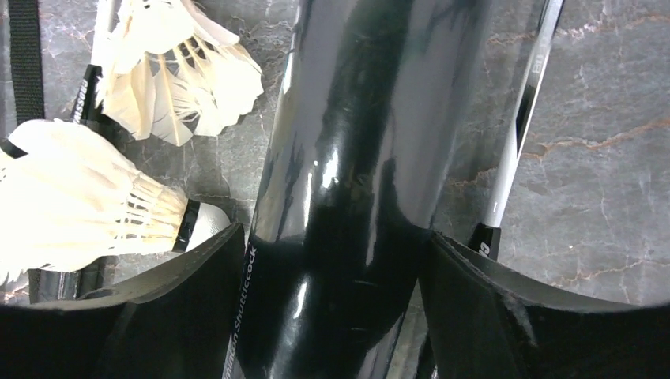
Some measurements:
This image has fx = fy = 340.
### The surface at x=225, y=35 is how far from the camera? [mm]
131 mm

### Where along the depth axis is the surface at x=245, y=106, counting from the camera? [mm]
164 mm

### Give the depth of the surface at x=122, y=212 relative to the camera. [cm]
13.8 cm

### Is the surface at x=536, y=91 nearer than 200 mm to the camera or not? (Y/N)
Y

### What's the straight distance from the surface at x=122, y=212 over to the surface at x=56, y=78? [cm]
11.5 cm

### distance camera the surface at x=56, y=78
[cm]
19.3 cm

